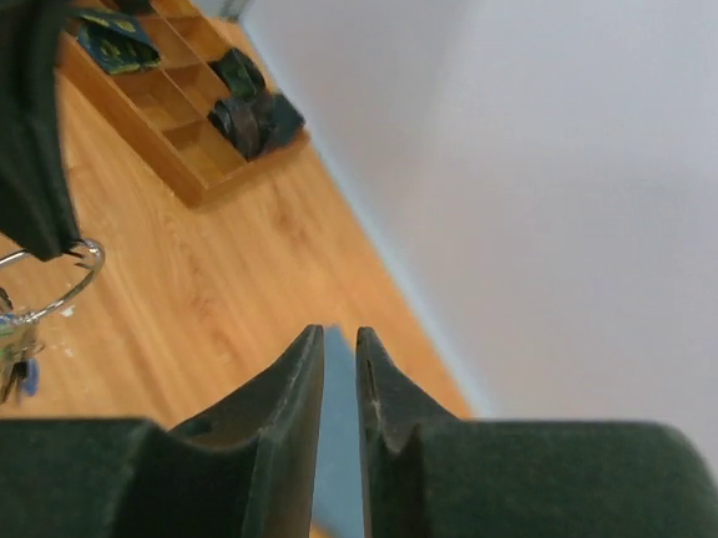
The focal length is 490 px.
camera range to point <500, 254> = 72.1 cm
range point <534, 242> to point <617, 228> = 10.9 cm
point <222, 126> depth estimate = 63.3 cm
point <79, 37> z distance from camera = 57.1 cm
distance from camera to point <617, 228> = 62.2 cm
